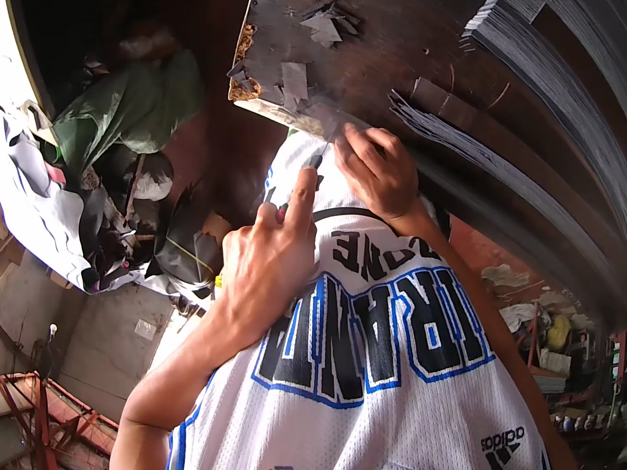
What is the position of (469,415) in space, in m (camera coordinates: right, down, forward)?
(0.101, 0.116, 0.130)

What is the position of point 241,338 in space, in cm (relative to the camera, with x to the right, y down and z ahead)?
(-6.2, 9.1, 22.7)

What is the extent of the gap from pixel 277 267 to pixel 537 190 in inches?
13.57

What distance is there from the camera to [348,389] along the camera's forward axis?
173mm

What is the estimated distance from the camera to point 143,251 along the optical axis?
2.21 meters

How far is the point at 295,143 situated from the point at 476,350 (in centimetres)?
43.4

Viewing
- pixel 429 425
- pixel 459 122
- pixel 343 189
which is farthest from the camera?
pixel 343 189

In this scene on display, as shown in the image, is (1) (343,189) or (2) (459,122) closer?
(2) (459,122)

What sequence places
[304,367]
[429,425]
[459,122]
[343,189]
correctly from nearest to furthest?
[429,425]
[304,367]
[459,122]
[343,189]

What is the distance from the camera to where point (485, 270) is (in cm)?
204.2

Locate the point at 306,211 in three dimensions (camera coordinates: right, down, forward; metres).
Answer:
(-0.005, -0.020, 0.235)

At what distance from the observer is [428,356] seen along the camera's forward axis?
0.546 ft

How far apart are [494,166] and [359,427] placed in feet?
1.02

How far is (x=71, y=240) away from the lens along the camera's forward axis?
1091 mm

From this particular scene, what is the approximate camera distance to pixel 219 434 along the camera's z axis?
0.15 metres

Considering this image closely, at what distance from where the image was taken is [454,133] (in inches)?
10.55

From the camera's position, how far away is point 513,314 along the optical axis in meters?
2.27

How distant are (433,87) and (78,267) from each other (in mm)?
1786

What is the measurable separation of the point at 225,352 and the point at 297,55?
0.32m

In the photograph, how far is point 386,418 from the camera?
5.24 inches

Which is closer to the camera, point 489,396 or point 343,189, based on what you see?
point 489,396

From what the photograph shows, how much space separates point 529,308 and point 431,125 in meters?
2.84
